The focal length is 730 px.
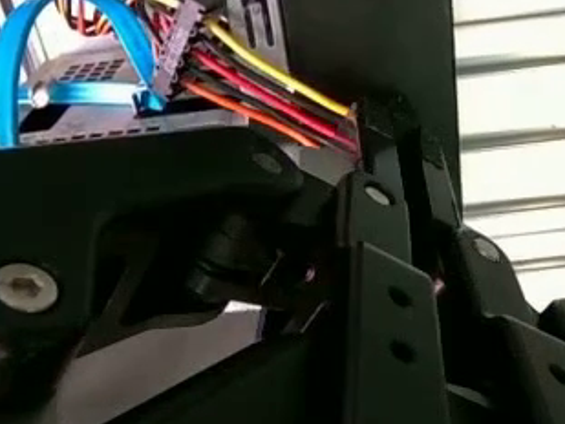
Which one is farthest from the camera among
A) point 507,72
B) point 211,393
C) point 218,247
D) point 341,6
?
point 507,72

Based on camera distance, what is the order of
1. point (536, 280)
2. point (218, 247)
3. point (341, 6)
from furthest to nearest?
point (536, 280), point (341, 6), point (218, 247)

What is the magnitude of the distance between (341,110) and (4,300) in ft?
0.32

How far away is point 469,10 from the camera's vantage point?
1.055ft

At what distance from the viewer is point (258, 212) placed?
4.41 inches

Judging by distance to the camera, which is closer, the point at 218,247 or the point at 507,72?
the point at 218,247

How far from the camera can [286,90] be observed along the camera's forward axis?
15.9 cm

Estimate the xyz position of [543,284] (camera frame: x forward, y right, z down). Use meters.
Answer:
(0.398, 0.147, 0.041)

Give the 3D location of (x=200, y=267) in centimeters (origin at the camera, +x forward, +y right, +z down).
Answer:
(11.2, -1.2, 0.9)

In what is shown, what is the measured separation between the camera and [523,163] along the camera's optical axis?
36.0 centimetres

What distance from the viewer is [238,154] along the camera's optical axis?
0.370 ft

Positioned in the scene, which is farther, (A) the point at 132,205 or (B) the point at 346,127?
(B) the point at 346,127

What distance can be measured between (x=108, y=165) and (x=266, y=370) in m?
0.04

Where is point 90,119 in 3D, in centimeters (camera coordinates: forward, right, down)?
(25.9, -6.7, -3.2)

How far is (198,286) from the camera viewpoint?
112 millimetres

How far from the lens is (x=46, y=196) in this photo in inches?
3.40

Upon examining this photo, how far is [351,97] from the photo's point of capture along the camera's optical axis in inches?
6.32

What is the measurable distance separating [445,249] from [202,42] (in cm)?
7.1

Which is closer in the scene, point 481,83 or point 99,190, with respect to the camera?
point 99,190

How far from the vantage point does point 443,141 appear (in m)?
0.16

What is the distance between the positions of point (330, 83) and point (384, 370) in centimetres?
9.2

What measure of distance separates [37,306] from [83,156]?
0.03 metres

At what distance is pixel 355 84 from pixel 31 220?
93 mm
